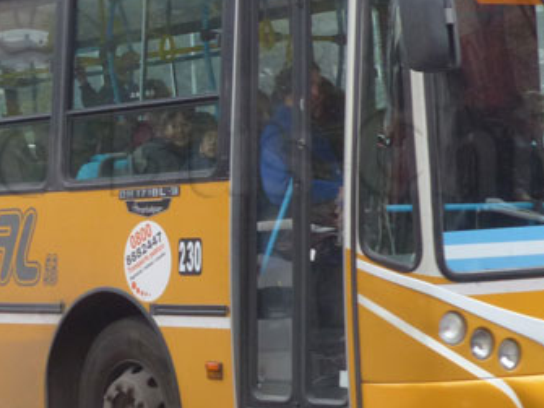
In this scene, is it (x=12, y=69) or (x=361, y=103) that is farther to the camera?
(x=12, y=69)

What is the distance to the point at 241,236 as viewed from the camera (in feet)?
28.8

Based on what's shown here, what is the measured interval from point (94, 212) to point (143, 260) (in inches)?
20.5

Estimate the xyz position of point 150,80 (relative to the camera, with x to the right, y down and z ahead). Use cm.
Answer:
(-62, -63, 944)

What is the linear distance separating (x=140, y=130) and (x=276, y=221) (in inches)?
46.0

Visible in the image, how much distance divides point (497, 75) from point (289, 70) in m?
1.01

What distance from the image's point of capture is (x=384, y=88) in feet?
26.7

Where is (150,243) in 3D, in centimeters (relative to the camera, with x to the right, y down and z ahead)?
(-61, 20, 933)

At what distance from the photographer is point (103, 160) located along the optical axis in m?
9.73

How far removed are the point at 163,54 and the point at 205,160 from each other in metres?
0.69

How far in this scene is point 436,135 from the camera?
26.2 ft

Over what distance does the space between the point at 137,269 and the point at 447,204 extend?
2051mm

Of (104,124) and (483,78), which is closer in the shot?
(483,78)

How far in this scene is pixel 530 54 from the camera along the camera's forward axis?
8.27 meters

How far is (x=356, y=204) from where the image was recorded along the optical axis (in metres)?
8.16

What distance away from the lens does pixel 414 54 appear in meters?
7.73

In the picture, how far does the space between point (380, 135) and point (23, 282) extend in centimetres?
291

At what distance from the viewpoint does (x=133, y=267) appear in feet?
31.0

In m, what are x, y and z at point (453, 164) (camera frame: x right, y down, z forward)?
(0.78, -0.17, 8.02)

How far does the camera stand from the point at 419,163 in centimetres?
798
